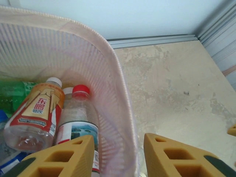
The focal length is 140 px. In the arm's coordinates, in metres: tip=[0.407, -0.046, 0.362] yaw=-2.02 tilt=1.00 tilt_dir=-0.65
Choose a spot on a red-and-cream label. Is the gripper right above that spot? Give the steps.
Red-and-cream label: pixel (37, 114)
Where the gripper would land: (78, 161)
Offset right in the image ≈ -0.076 m
Offset up in the image ≈ 0.044 m
Image right, in the arm's axes = (cos(yaw), sin(yaw)) = (cos(-2.02), sin(-2.02)) = (-0.434, -0.901)
Image up, in the arm's axes = (-sin(yaw), cos(yaw)) = (0.901, -0.434)
Move = offset right * image right + offset up * image up = -0.076 * (-0.434, -0.901) + 0.044 * (0.901, -0.434) = (0.073, 0.049) m
Target = tip + move = (0.407, -0.046) + (0.073, 0.049) = (0.480, 0.003) m
Length of the move = sqrt(0.073^2 + 0.049^2) = 0.088 m
Lined up (within 0.02 m)? 0.088 >= 0.02, so no
